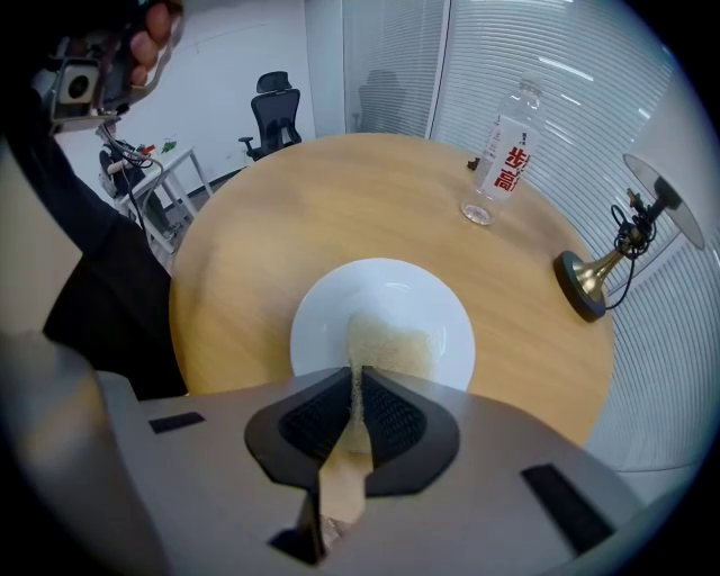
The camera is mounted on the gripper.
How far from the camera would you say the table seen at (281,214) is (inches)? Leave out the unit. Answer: 9.5
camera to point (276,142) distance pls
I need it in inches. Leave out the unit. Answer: 55.0
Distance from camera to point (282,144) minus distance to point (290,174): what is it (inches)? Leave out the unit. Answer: 44.0
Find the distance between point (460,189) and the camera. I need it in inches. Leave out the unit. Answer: 11.7
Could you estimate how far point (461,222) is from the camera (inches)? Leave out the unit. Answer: 9.2
